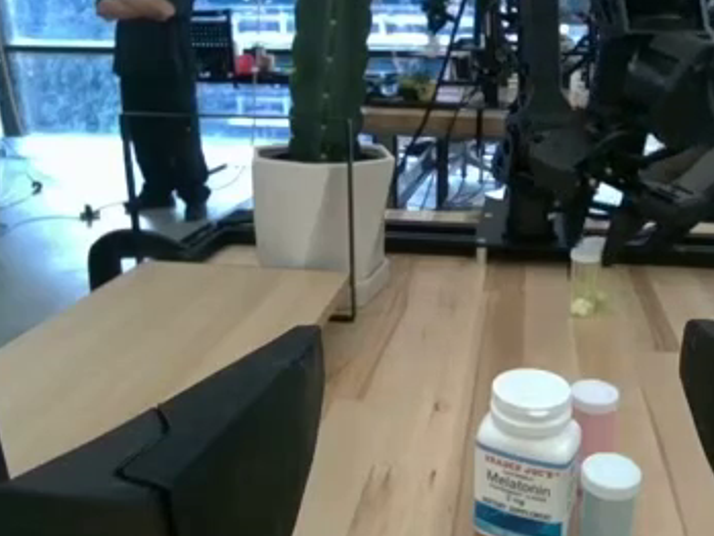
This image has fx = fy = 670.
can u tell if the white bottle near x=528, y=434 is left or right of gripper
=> Right.
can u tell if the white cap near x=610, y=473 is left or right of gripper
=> Right.
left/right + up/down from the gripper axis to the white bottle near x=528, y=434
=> 3.0 cm right / 13.9 cm down.
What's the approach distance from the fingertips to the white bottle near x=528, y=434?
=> 16.6 cm.
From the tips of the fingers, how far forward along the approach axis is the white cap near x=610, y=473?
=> 14.7 cm.
